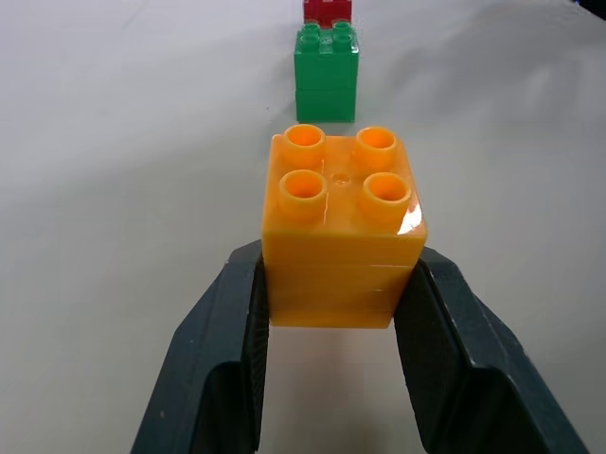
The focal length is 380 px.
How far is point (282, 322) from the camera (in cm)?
9.3
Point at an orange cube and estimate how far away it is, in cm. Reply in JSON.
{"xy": [344, 236], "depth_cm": 7.3}
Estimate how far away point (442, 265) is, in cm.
7.8
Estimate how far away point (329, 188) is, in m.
0.08
